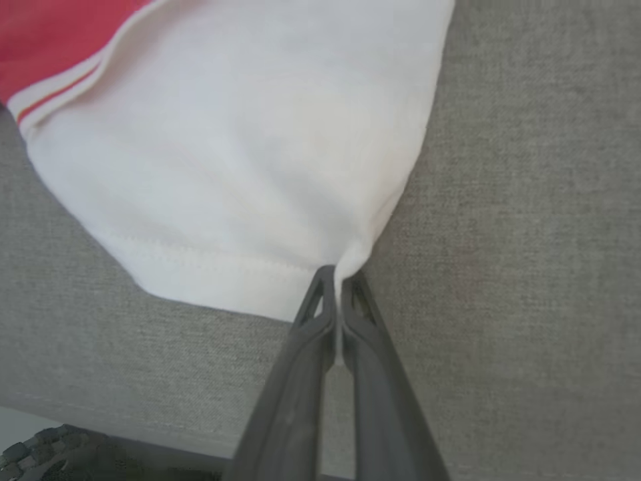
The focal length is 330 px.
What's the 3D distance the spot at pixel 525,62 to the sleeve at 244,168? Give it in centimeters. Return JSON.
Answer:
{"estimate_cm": 8.7}
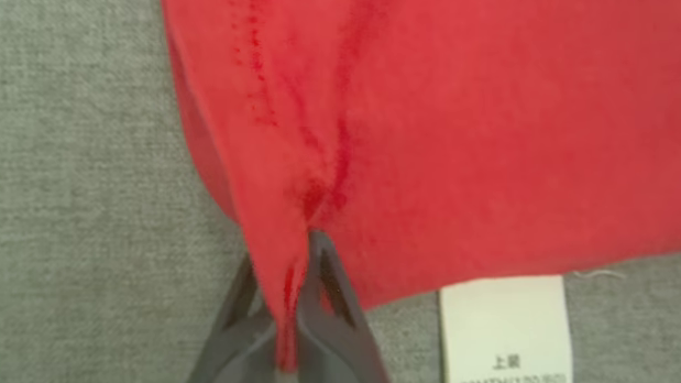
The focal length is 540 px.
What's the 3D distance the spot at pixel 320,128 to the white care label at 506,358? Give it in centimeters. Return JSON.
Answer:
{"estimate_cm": 5.6}
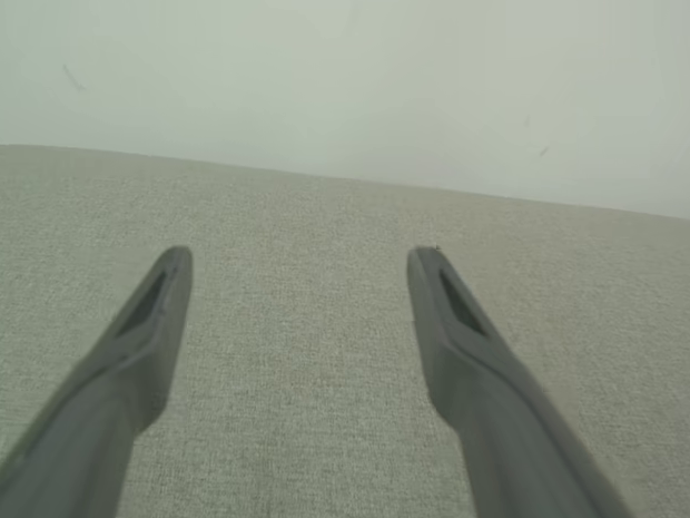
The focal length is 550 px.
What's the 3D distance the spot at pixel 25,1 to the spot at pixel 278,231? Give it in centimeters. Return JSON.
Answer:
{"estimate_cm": 42.0}
